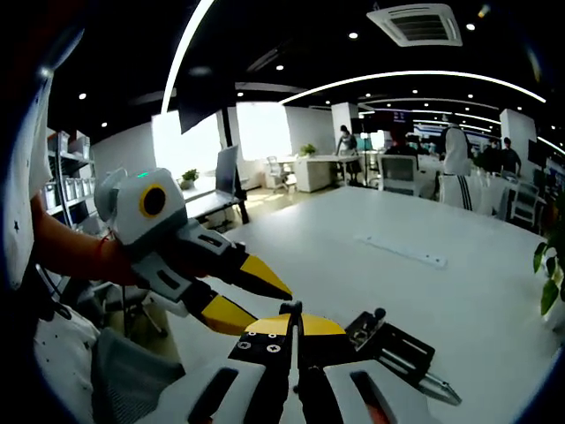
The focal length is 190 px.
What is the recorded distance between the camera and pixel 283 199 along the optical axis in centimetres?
402.9

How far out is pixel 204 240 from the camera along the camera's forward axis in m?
0.16

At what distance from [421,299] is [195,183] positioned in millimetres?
3556

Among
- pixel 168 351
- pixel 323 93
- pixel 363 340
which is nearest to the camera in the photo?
pixel 363 340

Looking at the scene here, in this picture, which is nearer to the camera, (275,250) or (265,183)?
(275,250)

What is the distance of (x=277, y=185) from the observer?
475.4 cm

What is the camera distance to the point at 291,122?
5164 mm

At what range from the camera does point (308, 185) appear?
13.591ft

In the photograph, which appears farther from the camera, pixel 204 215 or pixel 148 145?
pixel 148 145

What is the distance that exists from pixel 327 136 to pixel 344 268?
6.62 meters

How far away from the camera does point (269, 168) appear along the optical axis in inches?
184.58

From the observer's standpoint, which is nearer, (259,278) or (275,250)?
(259,278)

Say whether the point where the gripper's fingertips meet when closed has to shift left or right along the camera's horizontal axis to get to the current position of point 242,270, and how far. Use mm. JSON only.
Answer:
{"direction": "left", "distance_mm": 44}

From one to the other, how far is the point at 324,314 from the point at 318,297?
0.05 meters

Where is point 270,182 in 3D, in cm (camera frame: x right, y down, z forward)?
(-53.1, -117.2, 487.7)

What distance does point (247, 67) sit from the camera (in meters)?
2.81

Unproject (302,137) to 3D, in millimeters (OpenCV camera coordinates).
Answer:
(373, -2829, 5480)

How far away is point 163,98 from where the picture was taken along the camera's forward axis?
2332mm

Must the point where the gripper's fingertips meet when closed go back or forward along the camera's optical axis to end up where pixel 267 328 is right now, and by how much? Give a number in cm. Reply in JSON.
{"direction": "back", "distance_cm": 4.1}

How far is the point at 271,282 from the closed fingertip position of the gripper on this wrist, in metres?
0.03

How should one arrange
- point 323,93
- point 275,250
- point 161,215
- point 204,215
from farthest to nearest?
point 323,93 → point 204,215 → point 275,250 → point 161,215

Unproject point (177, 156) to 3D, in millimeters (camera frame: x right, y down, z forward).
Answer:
(-2502, -1549, 3418)

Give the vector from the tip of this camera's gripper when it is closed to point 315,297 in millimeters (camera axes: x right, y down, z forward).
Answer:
(50, 90, 256)

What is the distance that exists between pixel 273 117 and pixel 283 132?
592 millimetres

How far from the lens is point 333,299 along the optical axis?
14.43 inches

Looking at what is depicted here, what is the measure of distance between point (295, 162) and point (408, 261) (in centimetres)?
412.4

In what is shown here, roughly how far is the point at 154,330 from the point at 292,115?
19.834 feet
